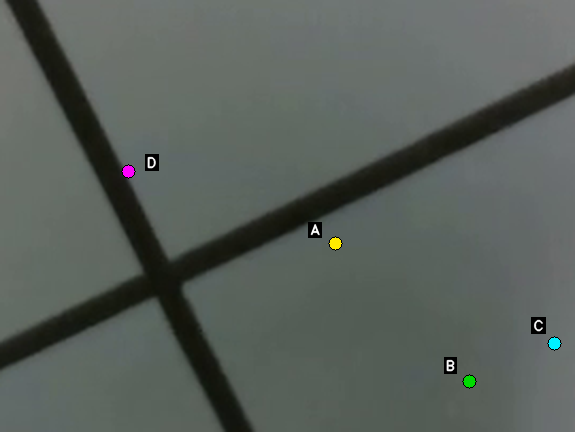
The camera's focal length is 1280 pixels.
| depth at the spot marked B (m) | 0.151 |
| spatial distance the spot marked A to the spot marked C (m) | 0.028 |
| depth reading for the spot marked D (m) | 0.149 |
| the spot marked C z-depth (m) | 0.151 |
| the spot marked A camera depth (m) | 0.150 |
